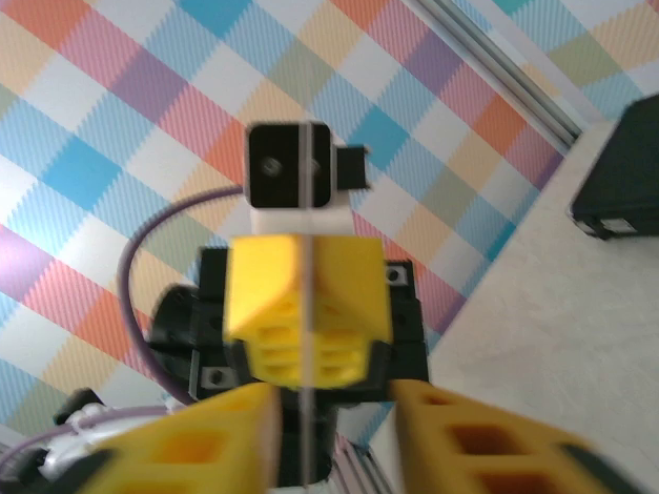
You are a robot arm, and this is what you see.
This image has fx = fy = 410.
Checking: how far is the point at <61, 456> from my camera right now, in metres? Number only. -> 0.320
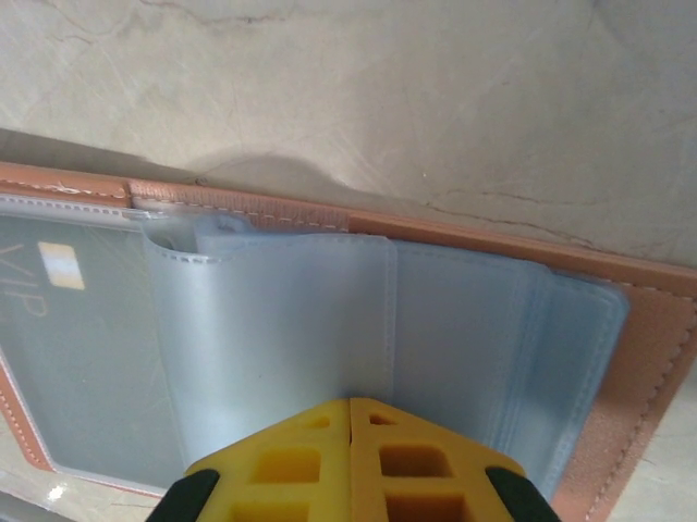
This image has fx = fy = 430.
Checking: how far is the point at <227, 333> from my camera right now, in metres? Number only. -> 0.082
